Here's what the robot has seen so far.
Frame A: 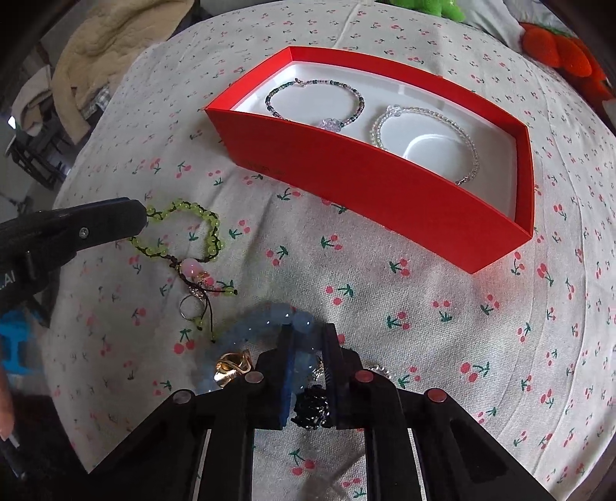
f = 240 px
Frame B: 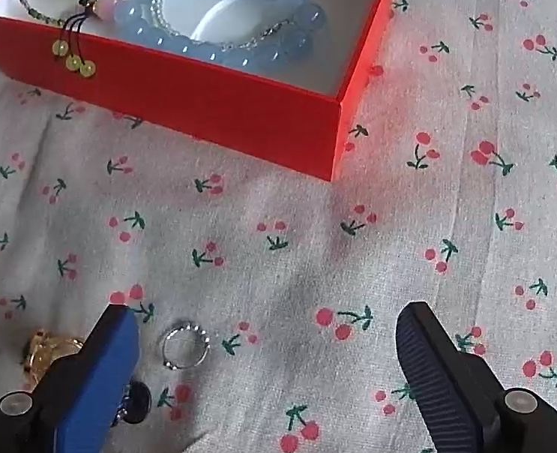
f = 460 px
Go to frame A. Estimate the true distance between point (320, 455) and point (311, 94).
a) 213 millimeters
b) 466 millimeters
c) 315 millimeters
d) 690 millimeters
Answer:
a
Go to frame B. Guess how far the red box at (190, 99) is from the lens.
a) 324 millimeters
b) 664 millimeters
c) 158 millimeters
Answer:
c
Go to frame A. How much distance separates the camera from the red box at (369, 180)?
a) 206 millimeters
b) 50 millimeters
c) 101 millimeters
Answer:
c
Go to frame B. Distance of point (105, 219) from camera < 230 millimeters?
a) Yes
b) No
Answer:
a
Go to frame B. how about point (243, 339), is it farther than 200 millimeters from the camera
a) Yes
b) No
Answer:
b
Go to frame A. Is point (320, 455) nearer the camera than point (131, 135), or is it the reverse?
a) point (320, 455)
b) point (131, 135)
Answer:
a
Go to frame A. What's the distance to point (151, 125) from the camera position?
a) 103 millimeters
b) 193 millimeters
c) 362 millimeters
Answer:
b
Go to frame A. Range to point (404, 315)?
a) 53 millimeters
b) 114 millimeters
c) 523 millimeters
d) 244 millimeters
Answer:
b
